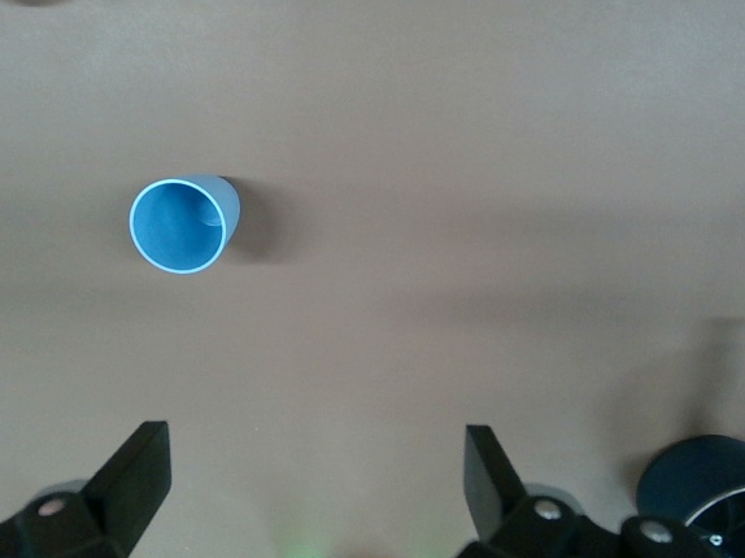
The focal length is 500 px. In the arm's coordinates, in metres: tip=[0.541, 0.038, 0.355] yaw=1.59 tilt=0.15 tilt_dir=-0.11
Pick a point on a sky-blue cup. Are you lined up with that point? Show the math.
Sky-blue cup: at (183, 218)
Spot straight below the gripper: (347, 220)
Error right in the image ≈ -0.157 m
Error up in the image ≈ 0.008 m
Image right, in the arm's axes = (cos(yaw), sin(yaw)) = (cos(1.59), sin(1.59)) = (-0.019, 1.000)
Image up, in the arm's axes = (-sin(yaw), cos(yaw)) = (-1.000, -0.019)
Move = error right × image right + error up × image up = -0.157 × (-0.019, 1.000) + 0.008 × (-1.000, -0.019) = (-0.005, -0.157) m
Target = tip + move = (0.541, 0.038) + (-0.005, -0.157) = (0.536, -0.119) m
Distance to move = √((-0.005)² + (-0.157)²) = 0.157 m
Lined up (within 0.02 m)? 0.157 ≥ 0.02, so no
